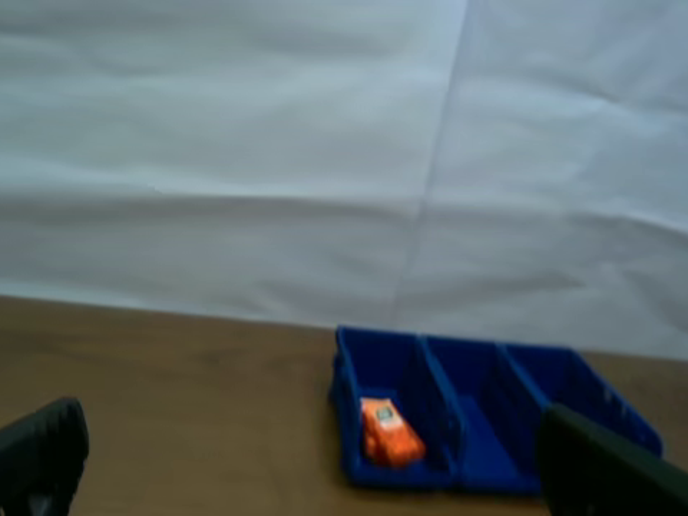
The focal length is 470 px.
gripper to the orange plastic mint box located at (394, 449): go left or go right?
Should be right.
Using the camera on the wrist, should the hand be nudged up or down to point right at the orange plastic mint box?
Head down to aim at the orange plastic mint box.
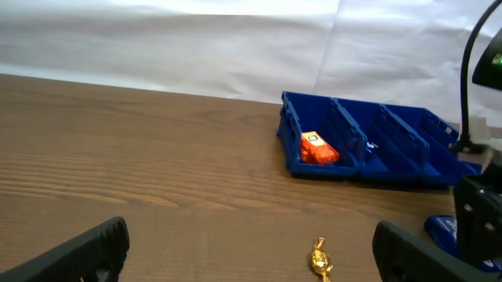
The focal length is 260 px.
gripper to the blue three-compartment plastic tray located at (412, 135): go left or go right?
Should be right.
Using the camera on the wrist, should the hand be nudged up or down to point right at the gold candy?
Head down to aim at the gold candy.
